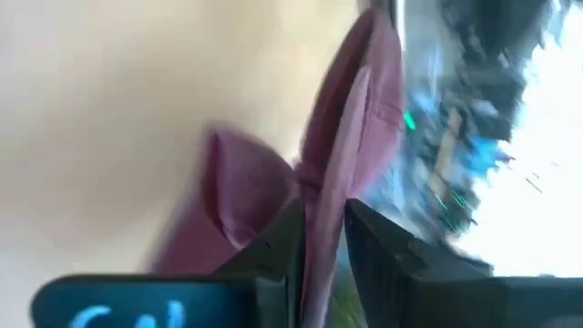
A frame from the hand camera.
From the camera, how far is pixel x=46, y=89, in mm?
=> 138
Tell me which of pixel x=362, y=262 and pixel x=120, y=37 sits nearer to the lens.
=> pixel x=362, y=262
How far does the camera sit from pixel x=189, y=91, in mm?
=> 209
Which of pixel x=43, y=29 or pixel x=86, y=140 is the shorter distance from the camera?
=> pixel x=43, y=29
Where along the depth axis is pixel x=250, y=79, counting from the camera, in mm?
=> 261
How far does pixel x=362, y=262 sit from pixel x=250, y=79, in mm?
=> 212
